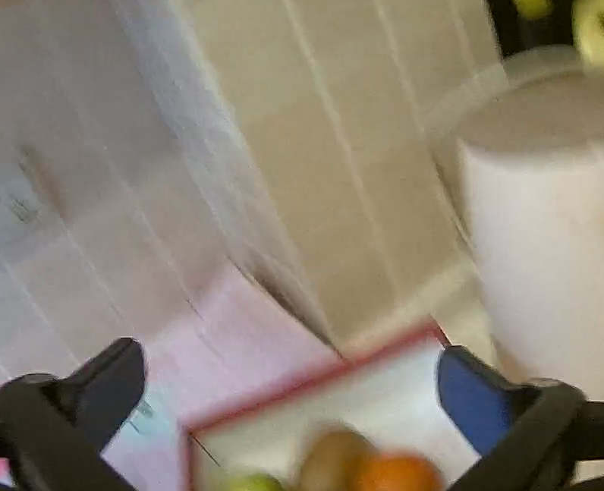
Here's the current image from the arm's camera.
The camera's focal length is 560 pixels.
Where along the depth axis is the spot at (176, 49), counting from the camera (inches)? 15.6 inches.
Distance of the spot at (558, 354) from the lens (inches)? 14.5 inches.
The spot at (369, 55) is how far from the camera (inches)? 16.8 inches.
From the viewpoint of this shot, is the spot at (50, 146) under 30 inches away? Yes.
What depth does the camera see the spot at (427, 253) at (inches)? 20.4 inches.
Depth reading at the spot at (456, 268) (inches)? 21.2 inches.
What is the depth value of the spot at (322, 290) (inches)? 18.8 inches.
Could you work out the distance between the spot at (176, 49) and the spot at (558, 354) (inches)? 14.0 inches.
